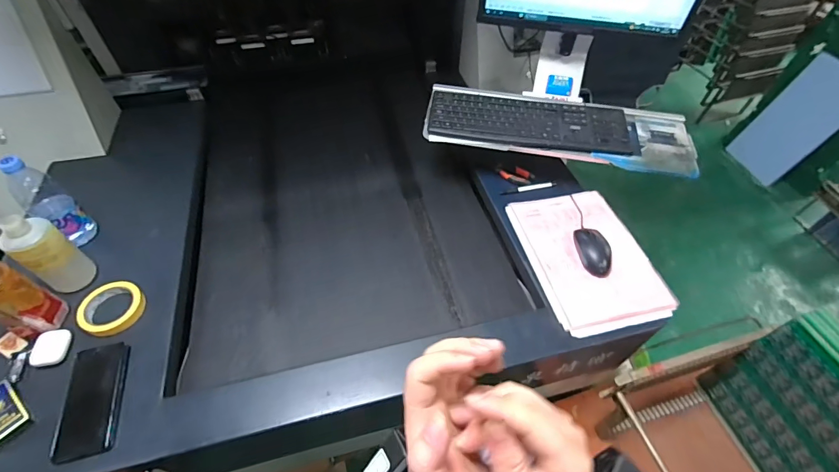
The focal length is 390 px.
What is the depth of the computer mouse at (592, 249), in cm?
78.8
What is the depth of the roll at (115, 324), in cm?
69.7
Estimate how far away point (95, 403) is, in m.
0.596
